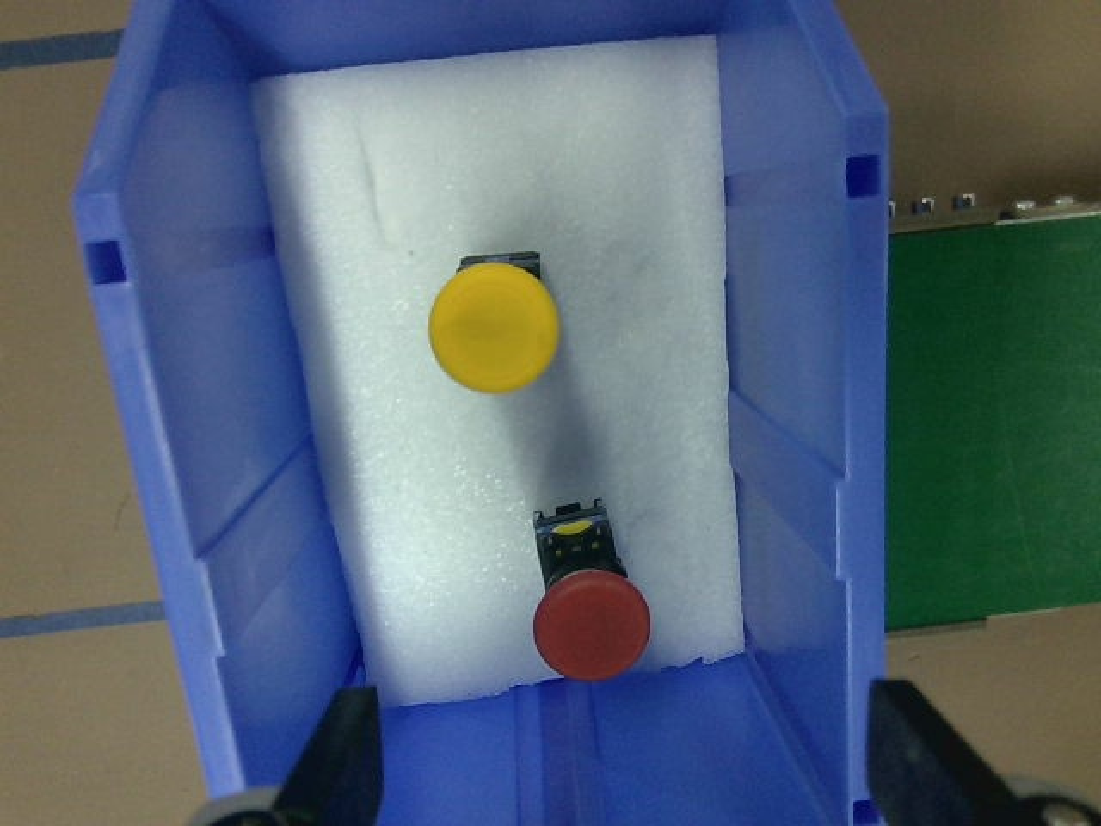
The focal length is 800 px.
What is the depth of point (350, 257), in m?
0.30
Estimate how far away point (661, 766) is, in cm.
30.1
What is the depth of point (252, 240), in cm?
28.1
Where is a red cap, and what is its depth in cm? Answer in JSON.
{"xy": [594, 615], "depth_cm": 25.7}
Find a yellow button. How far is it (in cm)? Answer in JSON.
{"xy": [494, 317], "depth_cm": 23.3}
